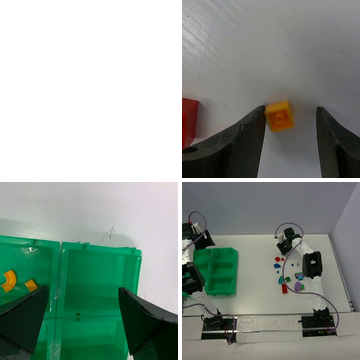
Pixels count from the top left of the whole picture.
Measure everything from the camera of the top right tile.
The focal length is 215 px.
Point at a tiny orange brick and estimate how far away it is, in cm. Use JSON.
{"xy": [280, 116], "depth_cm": 14.2}
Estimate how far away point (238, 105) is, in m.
0.148
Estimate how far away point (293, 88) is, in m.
0.145
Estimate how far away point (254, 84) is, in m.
0.143
